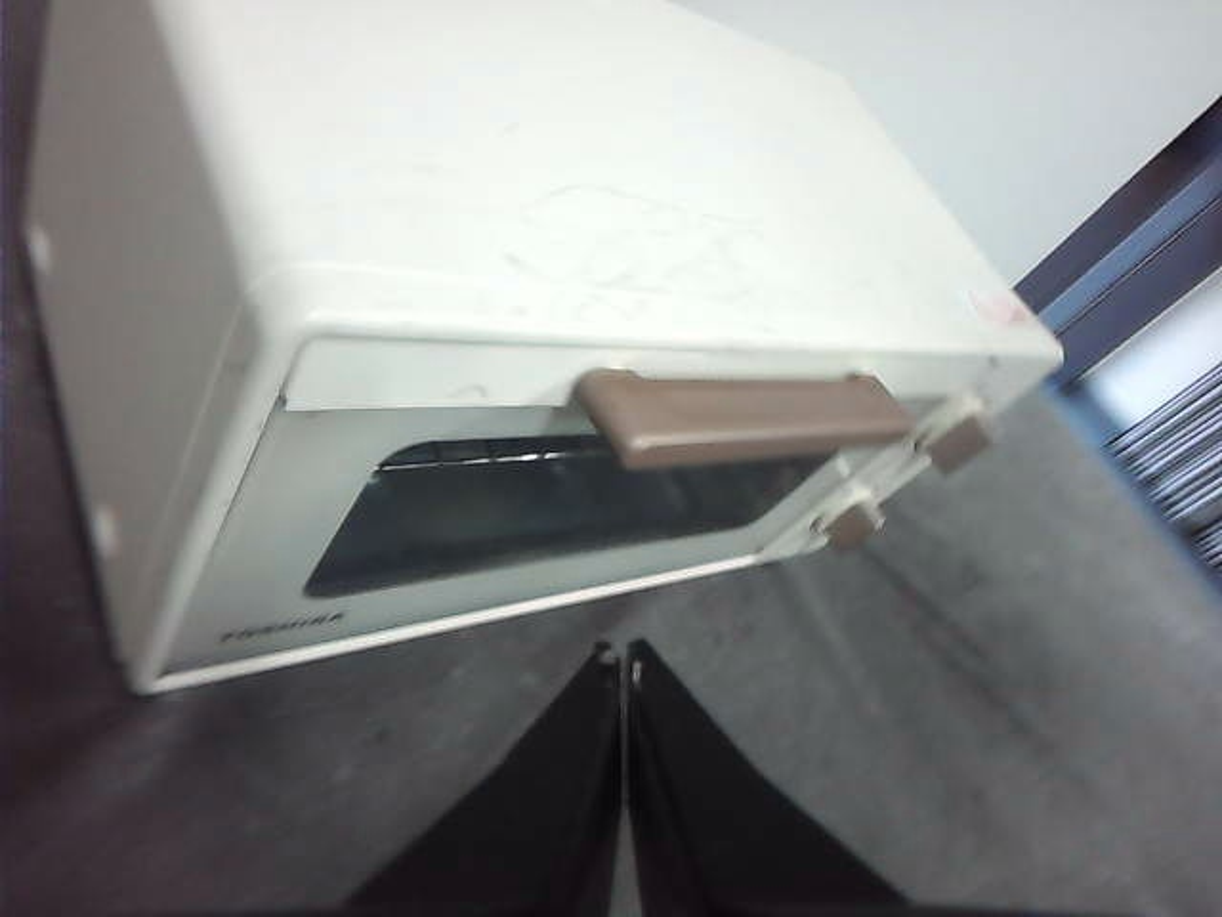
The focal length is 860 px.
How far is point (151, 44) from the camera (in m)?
0.21
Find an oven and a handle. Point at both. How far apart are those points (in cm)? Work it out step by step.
Oven: pixel (575, 213), depth ≈ 23.9 cm
Handle: pixel (745, 413), depth ≈ 25.1 cm
Gap in the image plane ≈ 7.3 cm
Depth gap = 25.1 - 23.9 = 1.2 cm
Total distance = √(gap in the image plane² + depth gap²) = √(7.3² + 1.2²) = 7.4 cm
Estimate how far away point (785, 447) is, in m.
0.26
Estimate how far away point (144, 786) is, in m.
0.29
